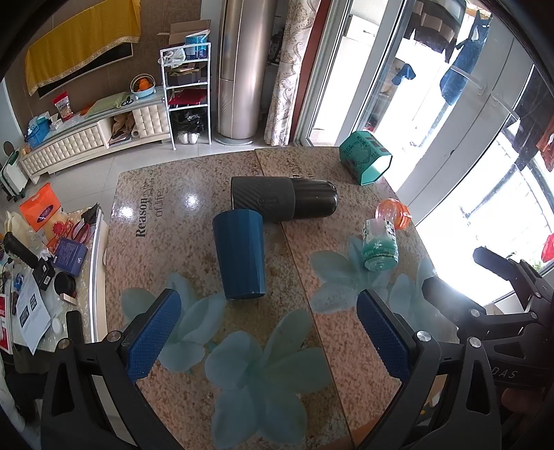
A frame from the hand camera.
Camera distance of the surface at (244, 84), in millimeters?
1227 millimeters.
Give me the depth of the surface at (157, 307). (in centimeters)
8.8 centimeters.
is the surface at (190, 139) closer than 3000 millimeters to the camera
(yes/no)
Yes.
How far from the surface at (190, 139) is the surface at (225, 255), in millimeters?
1598 millimeters.
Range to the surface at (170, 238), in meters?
0.331 meters.
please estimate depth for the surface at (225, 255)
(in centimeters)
27.1 centimeters.
